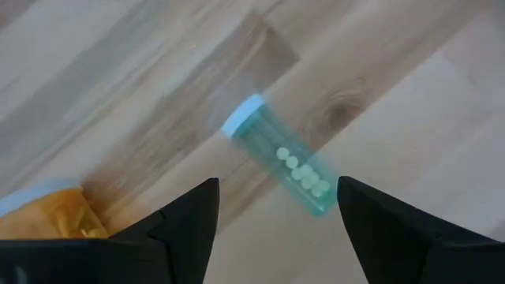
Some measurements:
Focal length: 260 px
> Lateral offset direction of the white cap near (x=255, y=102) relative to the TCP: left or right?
left
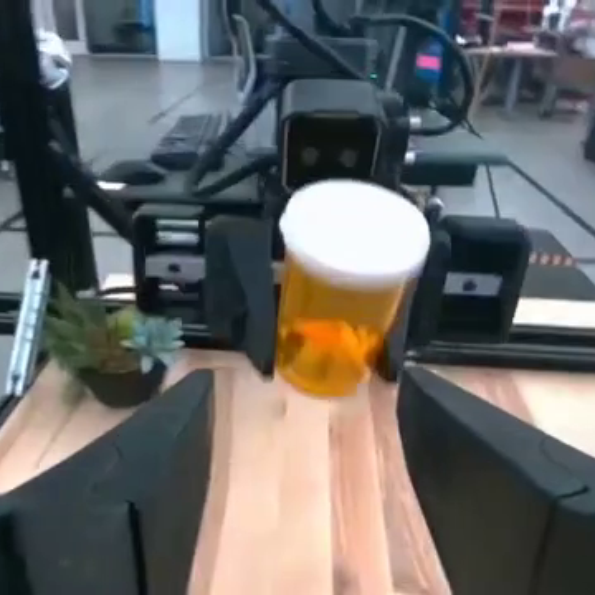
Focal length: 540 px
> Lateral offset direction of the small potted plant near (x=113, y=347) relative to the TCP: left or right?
left
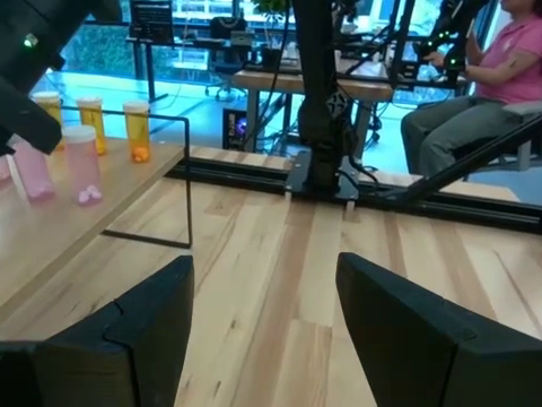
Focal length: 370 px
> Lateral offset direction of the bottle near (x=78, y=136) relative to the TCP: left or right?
left
